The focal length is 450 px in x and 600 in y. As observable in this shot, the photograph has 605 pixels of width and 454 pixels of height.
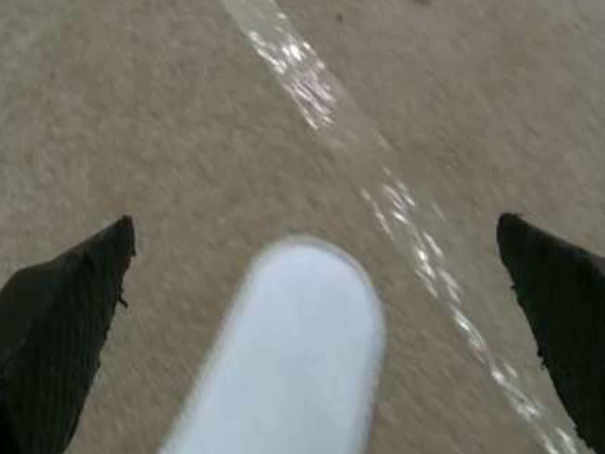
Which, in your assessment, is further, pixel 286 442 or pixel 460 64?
pixel 460 64

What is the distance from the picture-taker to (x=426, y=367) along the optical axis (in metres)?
0.23

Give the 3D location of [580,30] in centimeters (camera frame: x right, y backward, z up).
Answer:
(23.3, -38.8, 12.3)

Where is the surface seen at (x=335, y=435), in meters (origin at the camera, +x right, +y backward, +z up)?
(0.015, -0.208, -0.073)

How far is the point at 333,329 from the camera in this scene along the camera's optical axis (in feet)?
0.75

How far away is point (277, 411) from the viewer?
20.6cm

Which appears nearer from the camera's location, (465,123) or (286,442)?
(286,442)

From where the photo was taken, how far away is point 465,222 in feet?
0.92

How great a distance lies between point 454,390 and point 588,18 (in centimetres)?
30.7

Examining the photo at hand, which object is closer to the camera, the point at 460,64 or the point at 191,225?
the point at 191,225

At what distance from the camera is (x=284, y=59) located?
1.075 feet

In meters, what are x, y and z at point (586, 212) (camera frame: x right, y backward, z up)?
(0.183, -0.297, 0.007)

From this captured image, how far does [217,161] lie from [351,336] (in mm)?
116

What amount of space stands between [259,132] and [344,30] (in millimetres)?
108

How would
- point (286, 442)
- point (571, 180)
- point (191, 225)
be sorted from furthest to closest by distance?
point (571, 180) → point (191, 225) → point (286, 442)

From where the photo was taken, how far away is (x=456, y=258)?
0.27 meters

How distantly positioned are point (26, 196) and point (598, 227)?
0.35 meters

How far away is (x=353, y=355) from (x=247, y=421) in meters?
0.06

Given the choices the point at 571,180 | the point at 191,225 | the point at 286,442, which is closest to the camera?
the point at 286,442

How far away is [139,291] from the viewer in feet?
0.76

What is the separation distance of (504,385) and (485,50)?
21.1 cm

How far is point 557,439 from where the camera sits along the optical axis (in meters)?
0.23

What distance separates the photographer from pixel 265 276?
23.7 cm
